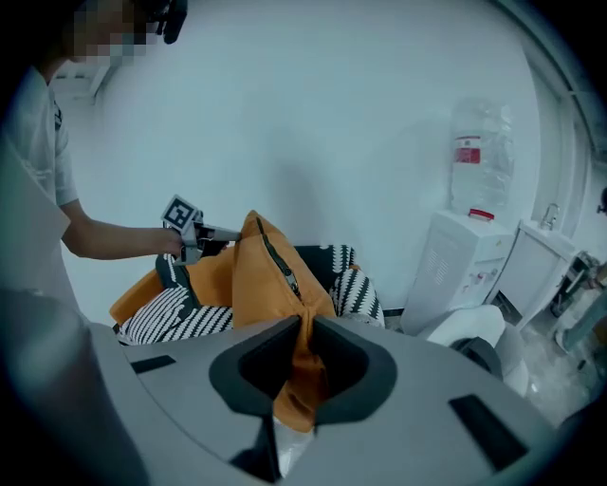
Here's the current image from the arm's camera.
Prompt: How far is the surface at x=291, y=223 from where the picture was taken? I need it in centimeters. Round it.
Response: I'd say 71 centimeters.

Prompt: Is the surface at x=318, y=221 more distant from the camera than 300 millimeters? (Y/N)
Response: Y

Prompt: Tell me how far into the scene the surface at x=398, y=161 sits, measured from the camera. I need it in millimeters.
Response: 502 millimeters or so.

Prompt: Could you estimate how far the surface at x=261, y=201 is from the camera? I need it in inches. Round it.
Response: Around 27 inches.

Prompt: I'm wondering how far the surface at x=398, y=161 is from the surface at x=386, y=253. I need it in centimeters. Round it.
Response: 45 centimeters

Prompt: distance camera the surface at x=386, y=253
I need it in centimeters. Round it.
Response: Close to 71 centimeters.

